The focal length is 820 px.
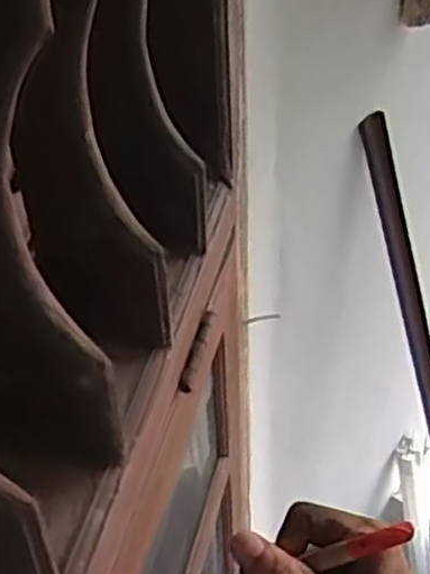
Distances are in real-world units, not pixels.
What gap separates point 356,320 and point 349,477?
38.2cm

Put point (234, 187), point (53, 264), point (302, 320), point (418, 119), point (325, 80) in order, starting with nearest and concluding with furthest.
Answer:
point (53, 264)
point (234, 187)
point (325, 80)
point (418, 119)
point (302, 320)

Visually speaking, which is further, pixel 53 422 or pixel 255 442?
pixel 255 442

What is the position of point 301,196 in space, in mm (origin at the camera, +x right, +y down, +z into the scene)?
(149, -155, 1423)

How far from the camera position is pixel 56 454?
47.2cm

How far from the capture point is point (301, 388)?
1.734m

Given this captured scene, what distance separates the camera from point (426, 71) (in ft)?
4.134

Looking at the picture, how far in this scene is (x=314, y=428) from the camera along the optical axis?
1763 mm

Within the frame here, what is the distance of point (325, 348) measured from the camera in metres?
1.696

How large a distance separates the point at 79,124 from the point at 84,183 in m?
0.038

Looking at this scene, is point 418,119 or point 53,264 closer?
point 53,264

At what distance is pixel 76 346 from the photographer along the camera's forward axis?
0.423 meters

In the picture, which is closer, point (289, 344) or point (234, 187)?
point (234, 187)

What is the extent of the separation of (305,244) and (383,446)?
1.731ft

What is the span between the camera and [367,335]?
167.0 centimetres

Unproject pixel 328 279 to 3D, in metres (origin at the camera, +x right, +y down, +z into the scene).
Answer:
(0.221, -0.015, 1.595)

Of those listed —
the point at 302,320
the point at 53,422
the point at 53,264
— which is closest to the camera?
the point at 53,422

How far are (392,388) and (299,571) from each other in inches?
54.90

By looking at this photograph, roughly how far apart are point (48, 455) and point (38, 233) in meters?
0.135

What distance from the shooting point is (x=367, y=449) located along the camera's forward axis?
1.766 metres

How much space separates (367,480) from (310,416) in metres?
0.202

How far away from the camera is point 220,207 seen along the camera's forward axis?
0.693 meters

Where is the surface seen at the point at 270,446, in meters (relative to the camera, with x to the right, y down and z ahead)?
(0.119, 0.347, 1.761)
